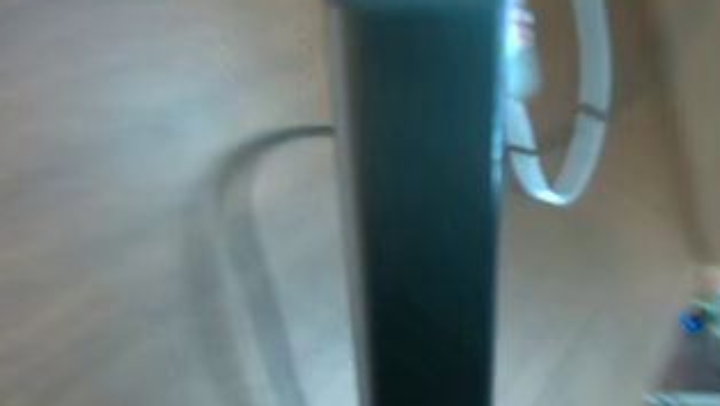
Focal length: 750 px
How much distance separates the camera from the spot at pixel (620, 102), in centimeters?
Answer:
Approximately 69.5 cm.
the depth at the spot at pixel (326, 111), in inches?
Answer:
Its depth is about 15.5 in.
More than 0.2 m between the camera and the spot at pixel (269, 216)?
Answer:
yes
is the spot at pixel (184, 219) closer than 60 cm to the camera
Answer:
yes
